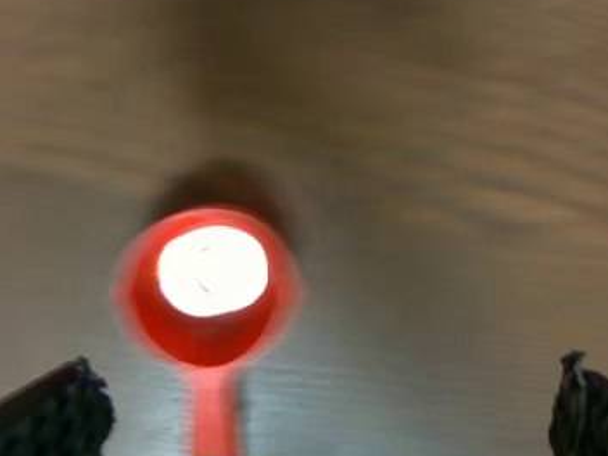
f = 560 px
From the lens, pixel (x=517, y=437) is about twenty-six centimetres away.
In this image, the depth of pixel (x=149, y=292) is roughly twenty-three centimetres.
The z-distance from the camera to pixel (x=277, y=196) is twenty-four centimetres.
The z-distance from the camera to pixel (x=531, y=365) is twenty-five centimetres.
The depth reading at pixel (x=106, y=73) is twenty-three centimetres.
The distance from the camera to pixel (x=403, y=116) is twenty-four centimetres.
